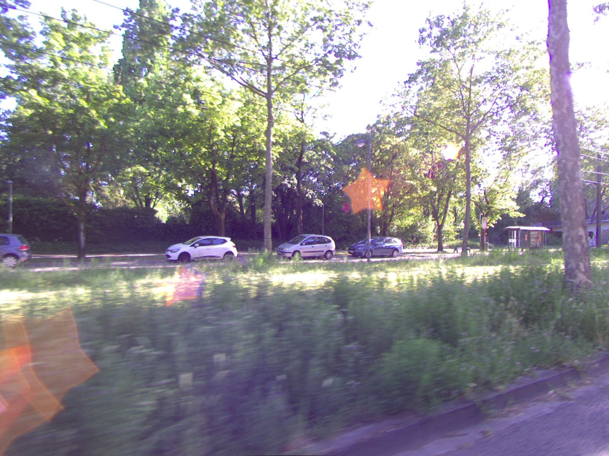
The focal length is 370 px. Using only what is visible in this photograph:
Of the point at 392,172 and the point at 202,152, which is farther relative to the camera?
the point at 392,172

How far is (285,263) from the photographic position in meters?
13.9

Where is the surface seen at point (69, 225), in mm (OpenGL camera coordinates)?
(-17280, 164, -26956)

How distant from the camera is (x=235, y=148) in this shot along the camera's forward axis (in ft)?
90.9

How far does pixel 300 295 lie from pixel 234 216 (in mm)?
29218

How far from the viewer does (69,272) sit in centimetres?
1019

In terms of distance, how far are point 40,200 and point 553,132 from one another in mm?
29573

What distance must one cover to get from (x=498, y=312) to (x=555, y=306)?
0.68 metres

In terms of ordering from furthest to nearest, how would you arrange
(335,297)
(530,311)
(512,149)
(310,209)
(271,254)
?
(310,209)
(512,149)
(271,254)
(530,311)
(335,297)

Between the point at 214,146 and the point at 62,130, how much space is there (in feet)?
27.3

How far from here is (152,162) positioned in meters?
28.3

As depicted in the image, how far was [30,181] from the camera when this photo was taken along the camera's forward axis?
103 feet

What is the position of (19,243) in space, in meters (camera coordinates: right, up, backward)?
(-13.07, -0.67, -16.76)

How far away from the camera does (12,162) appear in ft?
100

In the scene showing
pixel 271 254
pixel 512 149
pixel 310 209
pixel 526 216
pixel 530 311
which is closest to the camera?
pixel 530 311

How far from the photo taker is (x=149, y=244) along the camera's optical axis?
2892cm

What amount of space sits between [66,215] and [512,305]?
29.3m

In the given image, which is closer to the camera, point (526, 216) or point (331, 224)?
point (331, 224)

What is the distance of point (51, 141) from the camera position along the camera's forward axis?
63.5 ft

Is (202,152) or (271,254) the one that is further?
(202,152)

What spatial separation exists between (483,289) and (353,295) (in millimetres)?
1992

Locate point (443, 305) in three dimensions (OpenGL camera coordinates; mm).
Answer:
(1687, -911, -4605)

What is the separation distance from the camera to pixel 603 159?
34.5 m
